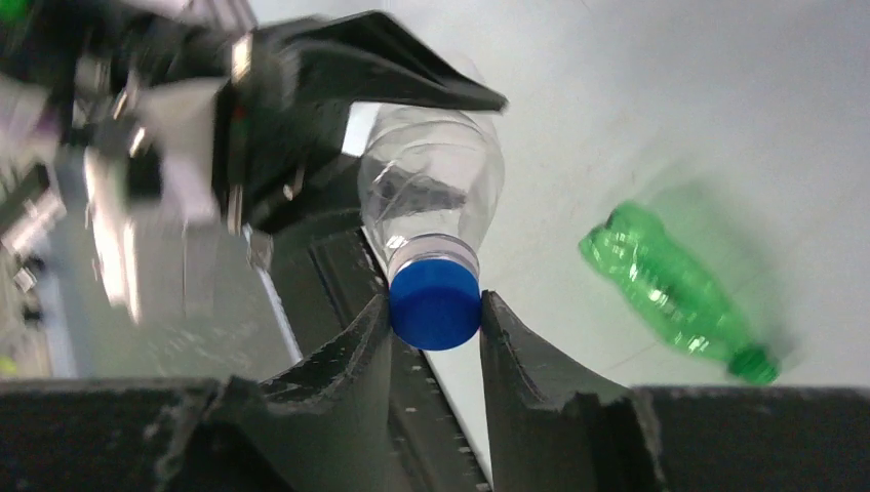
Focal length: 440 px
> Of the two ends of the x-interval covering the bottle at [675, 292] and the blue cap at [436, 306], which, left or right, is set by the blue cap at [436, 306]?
Left
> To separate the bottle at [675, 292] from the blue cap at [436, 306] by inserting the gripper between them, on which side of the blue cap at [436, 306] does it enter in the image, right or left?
Right
